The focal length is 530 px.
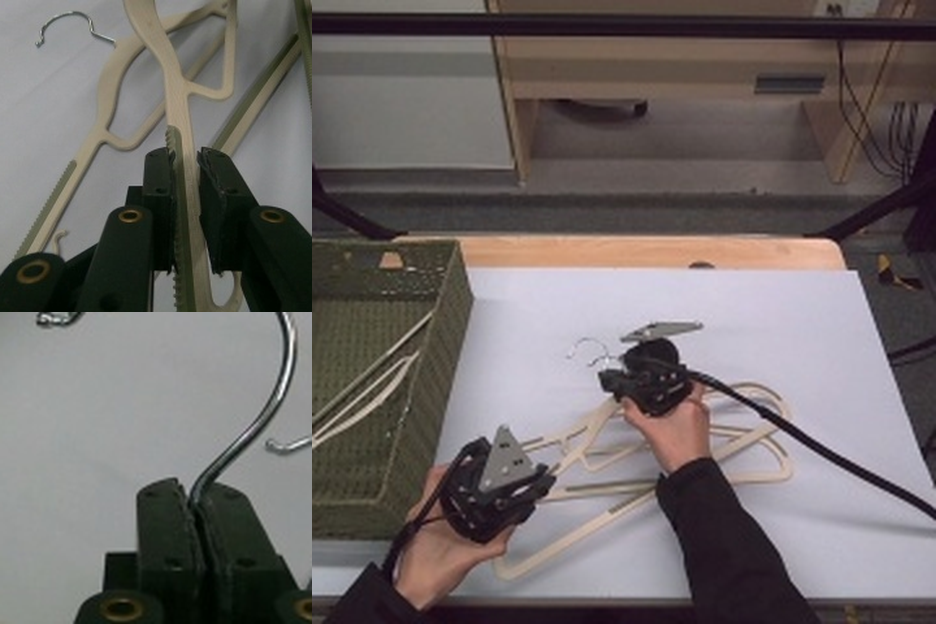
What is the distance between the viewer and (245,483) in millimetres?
187

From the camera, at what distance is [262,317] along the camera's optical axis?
9.09 inches

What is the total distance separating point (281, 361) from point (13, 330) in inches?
5.22

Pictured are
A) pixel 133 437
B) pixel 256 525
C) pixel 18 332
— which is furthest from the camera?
pixel 18 332

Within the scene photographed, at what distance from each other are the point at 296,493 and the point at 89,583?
0.076 m

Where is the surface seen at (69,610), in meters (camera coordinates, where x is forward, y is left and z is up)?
(0.172, 0.029, -0.047)

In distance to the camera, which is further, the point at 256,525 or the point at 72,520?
the point at 72,520

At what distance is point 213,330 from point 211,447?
63 millimetres

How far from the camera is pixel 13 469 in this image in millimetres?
213

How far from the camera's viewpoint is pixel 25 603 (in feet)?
0.582

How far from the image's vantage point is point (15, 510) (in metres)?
0.201

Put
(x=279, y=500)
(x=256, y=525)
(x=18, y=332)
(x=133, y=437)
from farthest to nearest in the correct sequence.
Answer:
(x=18, y=332) → (x=133, y=437) → (x=279, y=500) → (x=256, y=525)

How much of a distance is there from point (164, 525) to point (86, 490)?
0.108 meters

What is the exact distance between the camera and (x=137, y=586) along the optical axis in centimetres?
8.1

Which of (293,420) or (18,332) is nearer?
(293,420)

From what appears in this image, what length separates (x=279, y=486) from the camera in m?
0.183

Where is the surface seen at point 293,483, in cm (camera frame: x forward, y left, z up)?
(18.2, -4.7, -0.6)

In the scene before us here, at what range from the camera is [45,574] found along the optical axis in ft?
0.598

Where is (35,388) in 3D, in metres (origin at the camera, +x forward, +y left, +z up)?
(0.236, 0.054, 0.035)

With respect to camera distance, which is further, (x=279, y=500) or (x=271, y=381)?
(x=271, y=381)

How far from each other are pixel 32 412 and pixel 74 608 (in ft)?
0.305

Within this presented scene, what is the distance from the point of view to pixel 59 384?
0.235 metres

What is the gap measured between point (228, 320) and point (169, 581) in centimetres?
17.7
